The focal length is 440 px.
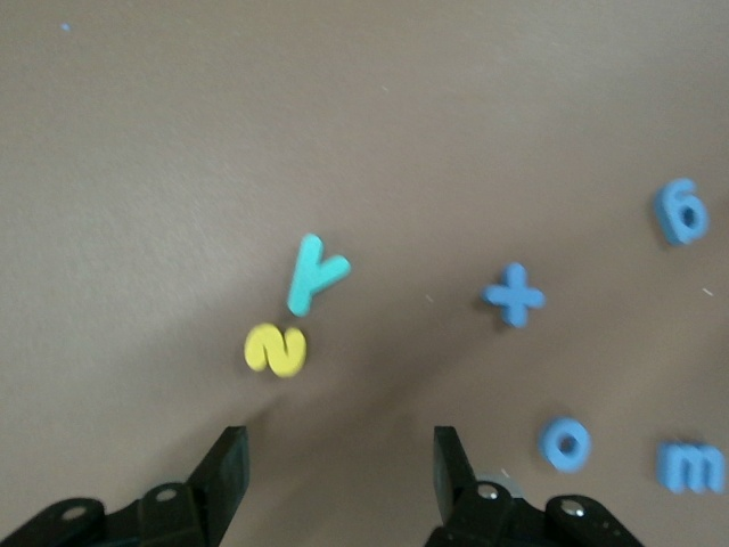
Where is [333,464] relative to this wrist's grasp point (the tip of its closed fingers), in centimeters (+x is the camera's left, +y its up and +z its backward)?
(0.5, -2.2, -3.5)

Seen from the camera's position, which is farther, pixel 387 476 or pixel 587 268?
pixel 587 268

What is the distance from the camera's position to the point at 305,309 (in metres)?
0.191

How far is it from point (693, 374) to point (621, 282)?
0.071 meters

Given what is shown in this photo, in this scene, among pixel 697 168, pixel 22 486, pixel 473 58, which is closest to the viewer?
pixel 22 486

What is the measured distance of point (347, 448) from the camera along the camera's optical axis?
0.658 ft

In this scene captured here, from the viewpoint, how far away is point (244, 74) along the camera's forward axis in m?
0.193

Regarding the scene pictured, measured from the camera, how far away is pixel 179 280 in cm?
18.5

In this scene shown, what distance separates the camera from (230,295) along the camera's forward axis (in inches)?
7.49

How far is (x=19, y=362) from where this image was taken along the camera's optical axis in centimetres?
17.1

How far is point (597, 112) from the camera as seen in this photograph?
236 mm

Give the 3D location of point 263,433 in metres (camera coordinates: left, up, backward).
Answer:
(0.046, -0.068, -0.192)

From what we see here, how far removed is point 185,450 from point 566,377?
18.6cm

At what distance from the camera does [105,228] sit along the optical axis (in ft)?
0.588

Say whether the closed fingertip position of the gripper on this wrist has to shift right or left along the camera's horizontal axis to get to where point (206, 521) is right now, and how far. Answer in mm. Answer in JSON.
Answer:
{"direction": "left", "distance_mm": 33}

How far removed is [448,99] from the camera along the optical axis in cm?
21.6

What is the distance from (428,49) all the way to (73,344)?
0.206 meters

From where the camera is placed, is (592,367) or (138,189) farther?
(592,367)

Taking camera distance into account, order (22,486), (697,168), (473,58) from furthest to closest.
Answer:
(697,168), (473,58), (22,486)

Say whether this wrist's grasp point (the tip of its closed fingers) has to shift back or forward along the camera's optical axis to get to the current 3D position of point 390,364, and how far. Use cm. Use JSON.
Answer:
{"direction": "forward", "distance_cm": 4.2}

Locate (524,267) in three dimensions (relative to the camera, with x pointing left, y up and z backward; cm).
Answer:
(-7.9, 0.6, -22.4)

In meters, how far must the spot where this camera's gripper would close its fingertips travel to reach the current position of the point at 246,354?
0.055

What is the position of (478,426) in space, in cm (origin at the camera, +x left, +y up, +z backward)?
(-5.4, -7.3, -21.6)

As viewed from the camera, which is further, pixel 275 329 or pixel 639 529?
pixel 639 529

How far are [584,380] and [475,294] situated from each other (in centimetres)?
7.7

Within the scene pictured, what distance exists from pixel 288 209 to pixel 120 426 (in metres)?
0.114

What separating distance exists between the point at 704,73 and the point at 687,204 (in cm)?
8.1
